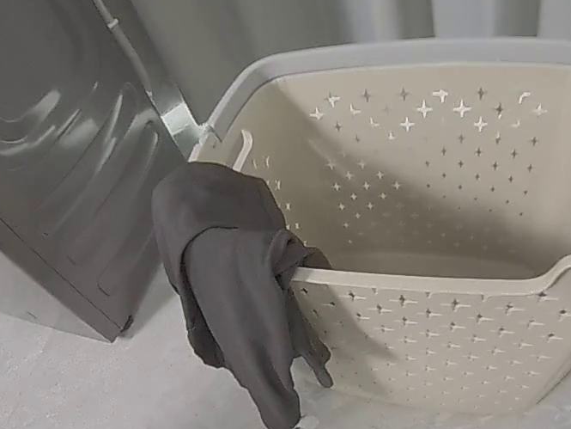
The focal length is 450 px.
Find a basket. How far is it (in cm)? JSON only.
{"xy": [488, 196], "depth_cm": 49.9}
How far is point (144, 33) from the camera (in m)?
0.829
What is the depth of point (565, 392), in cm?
46.6
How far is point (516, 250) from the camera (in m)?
0.540
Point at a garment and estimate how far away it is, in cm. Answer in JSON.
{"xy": [230, 255], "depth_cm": 31.9}
